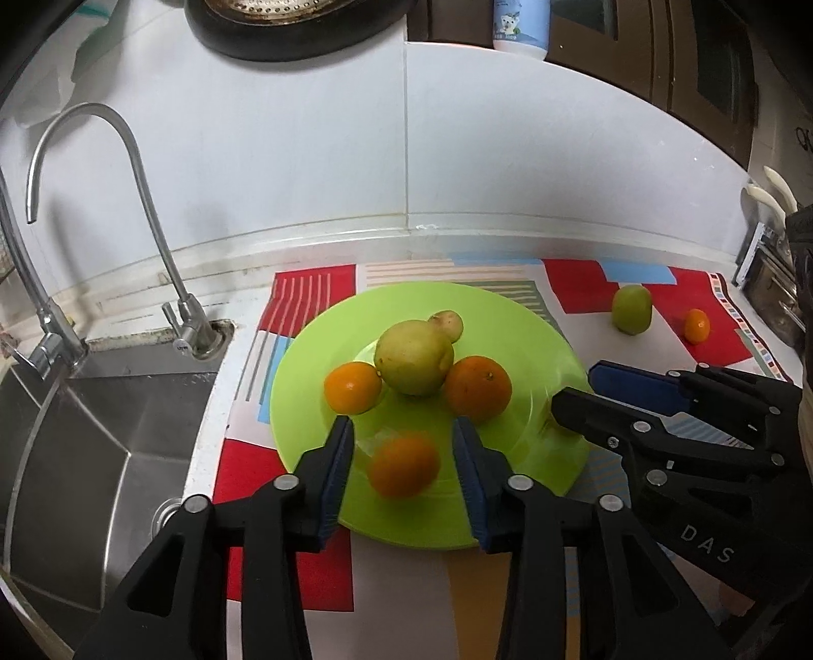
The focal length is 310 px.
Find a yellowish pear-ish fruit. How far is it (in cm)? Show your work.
Position in the image: (414, 359)
Edges: (395, 391), (430, 322)
Apparent size = √((430 − 395)² + (391 − 322)²) = 77 px
Physical size ≈ 4.9 cm
Distance = focal length × physical size ÷ apparent size = 310 × 4.9 ÷ 77 = 19.7 cm
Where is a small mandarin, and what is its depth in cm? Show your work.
Position in the image: (353, 387)
Edges: (327, 402), (379, 375)
Apparent size = √((379 − 327)² + (402 − 375)²) = 59 px
Physical size ≈ 3.6 cm
Distance = focal length × physical size ÷ apparent size = 310 × 3.6 ÷ 59 = 18.9 cm
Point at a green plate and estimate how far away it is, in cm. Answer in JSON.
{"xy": [305, 401], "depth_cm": 19.6}
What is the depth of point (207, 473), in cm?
16.8
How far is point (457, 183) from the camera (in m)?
0.289
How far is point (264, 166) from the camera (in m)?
0.252
